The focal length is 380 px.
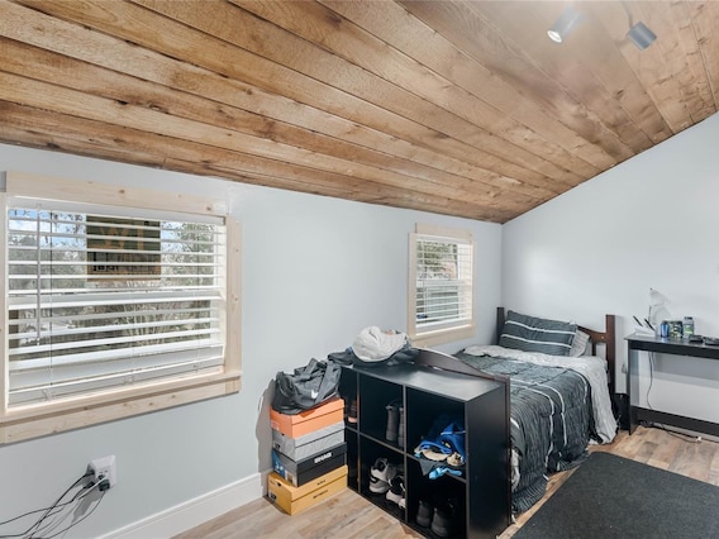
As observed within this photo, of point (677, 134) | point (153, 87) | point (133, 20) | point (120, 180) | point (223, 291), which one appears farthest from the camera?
point (677, 134)

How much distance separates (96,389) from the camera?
1.81 metres

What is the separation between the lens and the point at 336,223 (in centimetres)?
278

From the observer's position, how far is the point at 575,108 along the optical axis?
2445mm

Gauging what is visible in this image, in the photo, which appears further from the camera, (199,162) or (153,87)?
(199,162)

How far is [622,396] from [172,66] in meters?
4.10

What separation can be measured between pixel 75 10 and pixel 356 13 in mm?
934

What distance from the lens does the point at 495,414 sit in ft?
6.61

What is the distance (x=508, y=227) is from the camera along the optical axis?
4.37 m

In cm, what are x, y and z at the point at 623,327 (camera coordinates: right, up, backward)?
(247, -54, -357)

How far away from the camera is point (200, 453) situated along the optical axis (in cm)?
211

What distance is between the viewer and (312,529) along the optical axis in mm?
2034

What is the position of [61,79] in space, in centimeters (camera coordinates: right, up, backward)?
(-108, 69, -138)

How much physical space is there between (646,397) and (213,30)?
4.24 m

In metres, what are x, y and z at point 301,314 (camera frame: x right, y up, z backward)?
(-0.39, -0.30, -2.57)

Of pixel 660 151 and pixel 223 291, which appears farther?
pixel 660 151

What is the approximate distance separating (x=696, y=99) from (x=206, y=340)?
3834 millimetres

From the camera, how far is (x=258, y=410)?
2351 millimetres

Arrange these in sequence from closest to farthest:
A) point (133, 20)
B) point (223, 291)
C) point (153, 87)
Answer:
point (133, 20) → point (153, 87) → point (223, 291)

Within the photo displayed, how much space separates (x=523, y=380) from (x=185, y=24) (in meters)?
2.94

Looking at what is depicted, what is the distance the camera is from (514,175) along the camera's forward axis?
3202mm

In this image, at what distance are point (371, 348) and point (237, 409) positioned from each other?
89 centimetres

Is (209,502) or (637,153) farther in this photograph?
(637,153)
